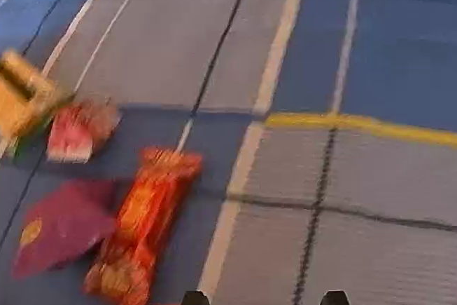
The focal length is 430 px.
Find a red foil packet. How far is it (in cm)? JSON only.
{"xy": [123, 269], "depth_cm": 18.0}
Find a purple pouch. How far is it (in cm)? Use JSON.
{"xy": [64, 225], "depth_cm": 17.1}
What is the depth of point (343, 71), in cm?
22.5
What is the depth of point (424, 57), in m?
0.22
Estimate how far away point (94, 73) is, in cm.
26.4
